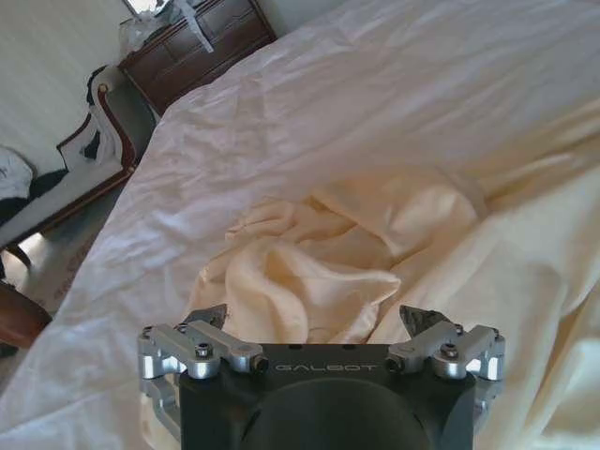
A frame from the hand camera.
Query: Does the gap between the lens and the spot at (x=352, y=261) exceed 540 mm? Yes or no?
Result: no
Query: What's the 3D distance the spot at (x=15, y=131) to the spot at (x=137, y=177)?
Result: about 338.9 cm
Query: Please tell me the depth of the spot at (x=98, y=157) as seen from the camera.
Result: about 318.9 cm
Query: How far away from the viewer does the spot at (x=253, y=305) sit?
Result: about 26.7 cm
